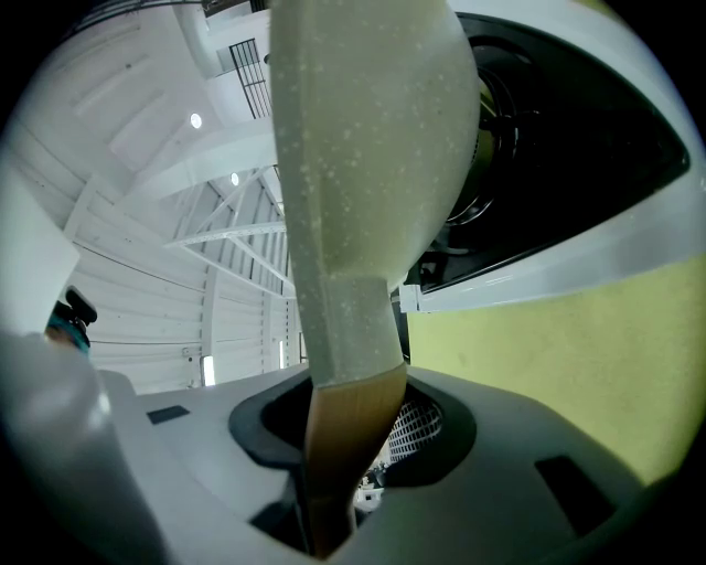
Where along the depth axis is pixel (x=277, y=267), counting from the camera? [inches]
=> The depth is 57.3 in.
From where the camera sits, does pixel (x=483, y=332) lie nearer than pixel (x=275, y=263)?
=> yes
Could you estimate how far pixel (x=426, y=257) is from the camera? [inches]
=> It's 6.7 in away.
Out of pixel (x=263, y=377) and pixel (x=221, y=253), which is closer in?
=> Pixel (x=263, y=377), by the look of it.
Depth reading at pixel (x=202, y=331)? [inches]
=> 69.5 in from the camera.
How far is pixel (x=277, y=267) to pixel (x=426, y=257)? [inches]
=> Estimated: 59.1 in.
